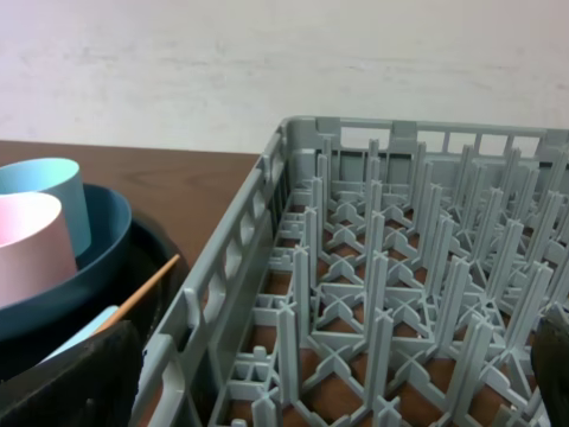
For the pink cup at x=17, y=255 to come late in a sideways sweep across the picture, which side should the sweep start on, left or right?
right
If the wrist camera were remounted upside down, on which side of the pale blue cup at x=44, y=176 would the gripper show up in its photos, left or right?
left
